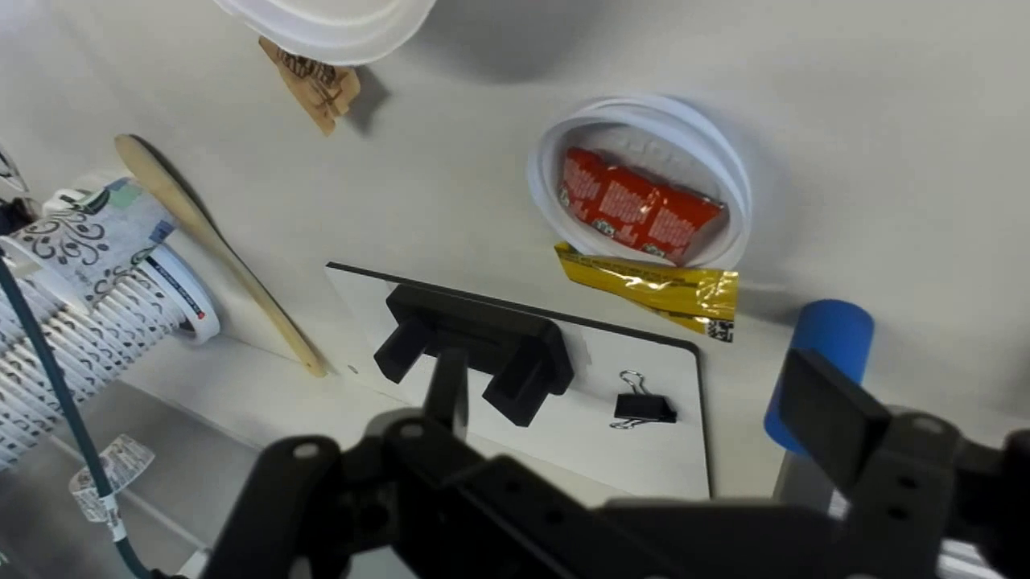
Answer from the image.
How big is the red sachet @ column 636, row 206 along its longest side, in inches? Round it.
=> ~3 in
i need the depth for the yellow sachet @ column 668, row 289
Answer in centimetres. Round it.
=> ~26 cm
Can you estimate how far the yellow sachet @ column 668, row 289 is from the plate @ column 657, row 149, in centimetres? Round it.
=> ~6 cm
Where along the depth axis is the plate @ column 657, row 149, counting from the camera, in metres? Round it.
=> ~0.23 m
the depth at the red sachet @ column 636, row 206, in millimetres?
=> ~243 mm
